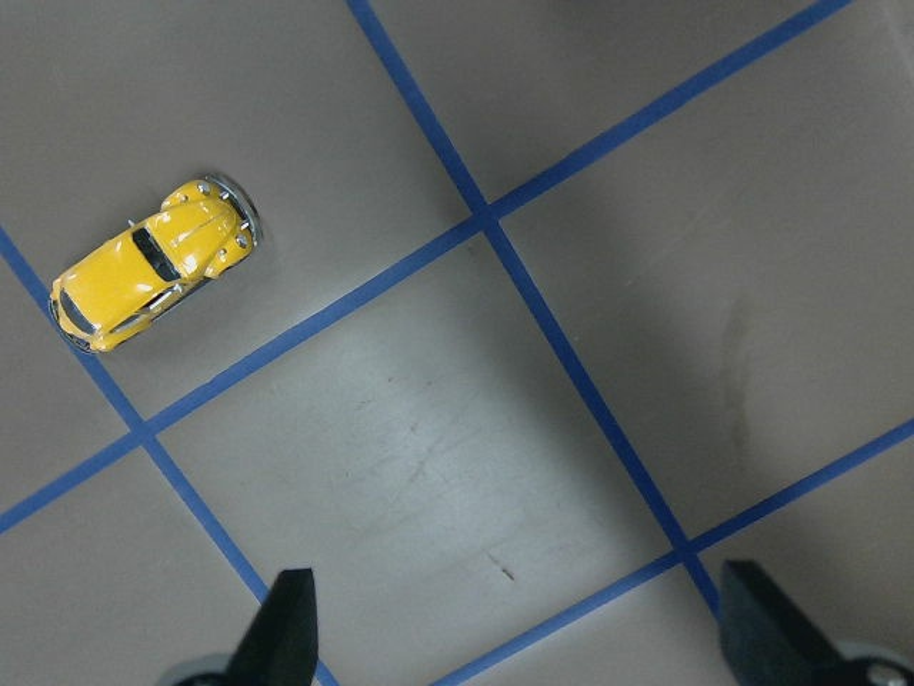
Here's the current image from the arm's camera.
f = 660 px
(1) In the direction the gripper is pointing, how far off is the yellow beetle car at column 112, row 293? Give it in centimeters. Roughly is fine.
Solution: 19 centimeters
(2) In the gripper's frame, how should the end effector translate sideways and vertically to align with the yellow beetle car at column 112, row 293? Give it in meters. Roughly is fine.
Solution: 0.19 meters to the left / 0.06 meters up
